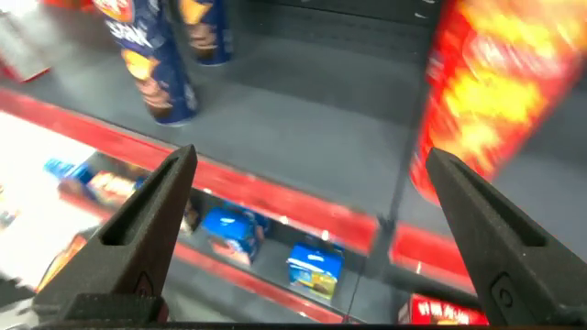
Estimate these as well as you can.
> From the camera's point of view, which is nearer: the red chip can seen at (495, 82) or the point at (536, 202)?
The red chip can seen at (495, 82).
> Estimate the distance between the camera and the point at (372, 311).
61.4 cm.
> More than 19 cm between the camera and the point at (130, 81)? Reply YES or NO.
YES.
> At what distance from the camera does the point at (16, 29) appear?
44.6 cm.
> If I'm looking through this camera, how far away is the point at (373, 178)?
34.2 cm.
> How long would a straight line from the point at (485, 60) to the red chip can seen at (495, 82) be?
1.8 cm.
> i need the depth for the point at (485, 60)
20.7 cm.
